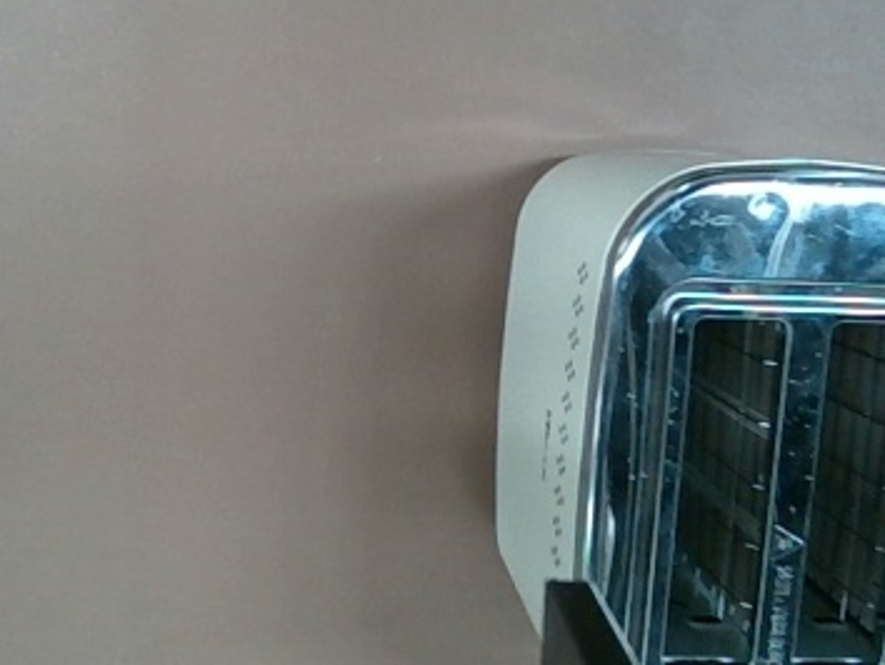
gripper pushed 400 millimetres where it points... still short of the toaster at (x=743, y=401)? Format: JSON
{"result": false}
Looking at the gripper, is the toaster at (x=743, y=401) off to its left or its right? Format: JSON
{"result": "right"}
